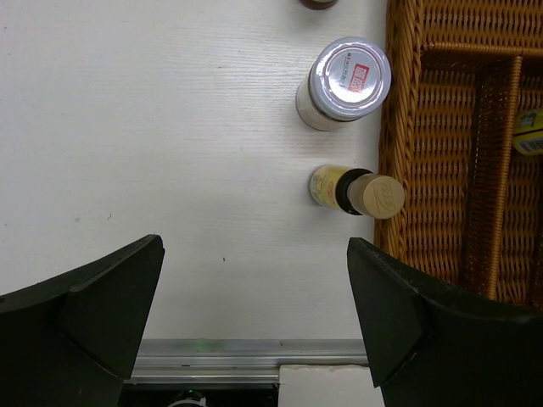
Q: What distance is pixel x=484, y=257 from the camera at?
A: 13 inches.
Q: What distance is pixel x=119, y=285 from the camera at?
A: 4 inches.
Q: What distance is pixel x=174, y=287 from the camera at?
A: 14 inches.
Q: What distance is pixel x=398, y=223 from the camera at?
A: 12 inches.
